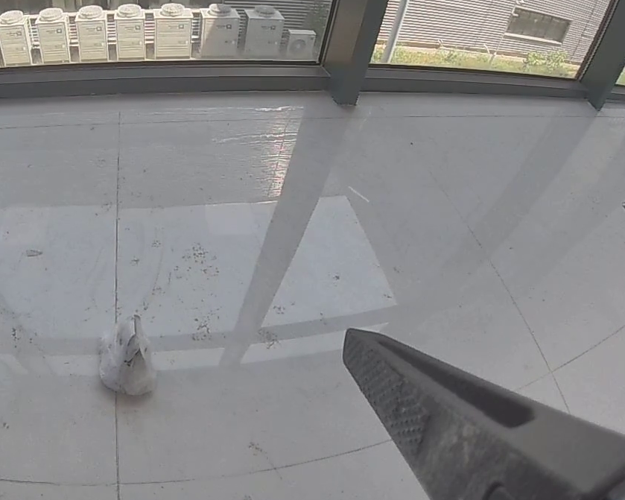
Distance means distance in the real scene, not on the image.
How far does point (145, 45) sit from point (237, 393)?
897 mm

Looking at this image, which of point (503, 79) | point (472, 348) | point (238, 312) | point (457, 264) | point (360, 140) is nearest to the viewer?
point (238, 312)

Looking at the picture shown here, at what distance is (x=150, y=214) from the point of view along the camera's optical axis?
710 millimetres

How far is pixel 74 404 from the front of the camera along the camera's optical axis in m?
0.490

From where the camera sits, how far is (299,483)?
544 mm

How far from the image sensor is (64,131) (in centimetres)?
76.3

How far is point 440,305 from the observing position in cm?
79.0

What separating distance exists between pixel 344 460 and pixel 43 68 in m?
1.133

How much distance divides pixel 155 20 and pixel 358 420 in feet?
3.314

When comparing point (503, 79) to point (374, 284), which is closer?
point (374, 284)

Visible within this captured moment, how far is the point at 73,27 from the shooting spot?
2.473 feet

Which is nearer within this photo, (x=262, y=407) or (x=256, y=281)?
(x=262, y=407)

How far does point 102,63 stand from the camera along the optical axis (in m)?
0.871

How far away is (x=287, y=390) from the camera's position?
61.6cm

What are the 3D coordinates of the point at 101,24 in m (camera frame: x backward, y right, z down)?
(-0.782, -0.524, -0.588)

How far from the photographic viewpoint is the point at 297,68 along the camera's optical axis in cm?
108.7

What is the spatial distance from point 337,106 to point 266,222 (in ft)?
1.682

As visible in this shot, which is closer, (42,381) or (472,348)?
(42,381)

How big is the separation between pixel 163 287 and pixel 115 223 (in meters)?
0.169

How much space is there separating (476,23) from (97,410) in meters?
1.545

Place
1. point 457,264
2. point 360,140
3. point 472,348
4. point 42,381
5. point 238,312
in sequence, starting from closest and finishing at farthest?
1. point 42,381
2. point 238,312
3. point 472,348
4. point 457,264
5. point 360,140

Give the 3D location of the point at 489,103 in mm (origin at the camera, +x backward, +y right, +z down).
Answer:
(-1385, 681, -489)

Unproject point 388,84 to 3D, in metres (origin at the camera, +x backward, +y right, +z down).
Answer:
(-1.212, 0.269, -0.510)
